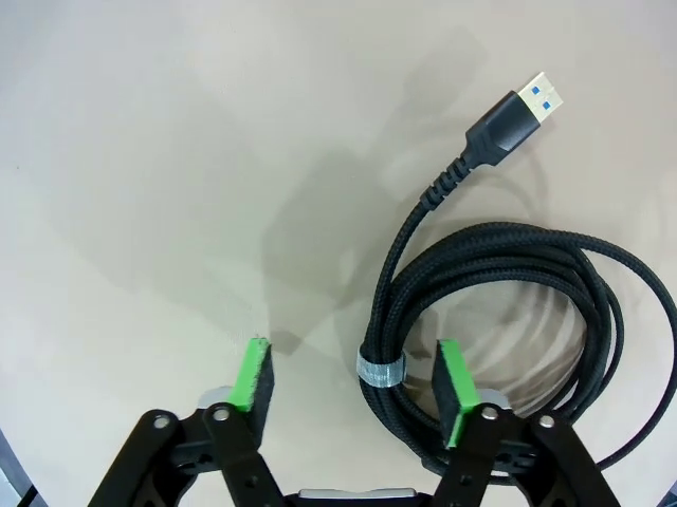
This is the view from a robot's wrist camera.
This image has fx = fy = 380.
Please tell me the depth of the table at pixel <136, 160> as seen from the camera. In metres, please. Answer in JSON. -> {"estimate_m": 0.140}
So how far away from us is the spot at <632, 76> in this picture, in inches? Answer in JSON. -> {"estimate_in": 4.5}
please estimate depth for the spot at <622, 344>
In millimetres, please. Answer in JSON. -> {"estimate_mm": 142}
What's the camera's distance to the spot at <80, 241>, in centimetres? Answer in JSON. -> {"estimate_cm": 15.3}
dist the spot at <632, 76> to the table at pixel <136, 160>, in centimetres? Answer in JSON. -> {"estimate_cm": 21.3}
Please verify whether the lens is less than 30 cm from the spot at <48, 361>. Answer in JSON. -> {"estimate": true}
